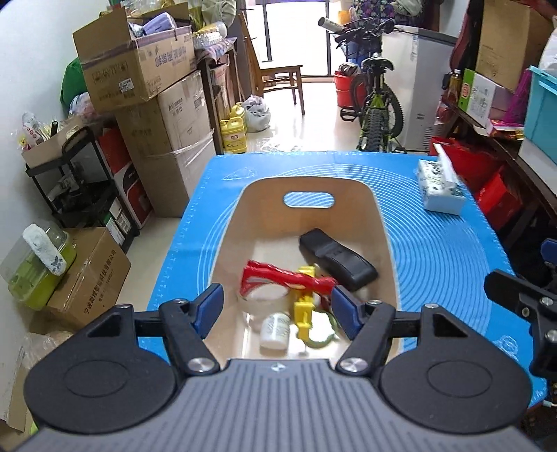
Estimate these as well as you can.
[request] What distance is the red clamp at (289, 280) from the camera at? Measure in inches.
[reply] about 12.8 inches
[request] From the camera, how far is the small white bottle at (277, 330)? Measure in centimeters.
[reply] about 31.1 centimeters
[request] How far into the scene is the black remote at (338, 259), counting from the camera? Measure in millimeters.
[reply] about 352 millimeters
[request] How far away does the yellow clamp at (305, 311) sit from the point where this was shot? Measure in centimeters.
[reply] about 30.8 centimeters
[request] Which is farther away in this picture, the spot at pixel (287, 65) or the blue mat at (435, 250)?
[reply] the spot at pixel (287, 65)
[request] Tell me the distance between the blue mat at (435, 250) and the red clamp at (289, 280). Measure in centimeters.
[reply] about 29.6 centimeters
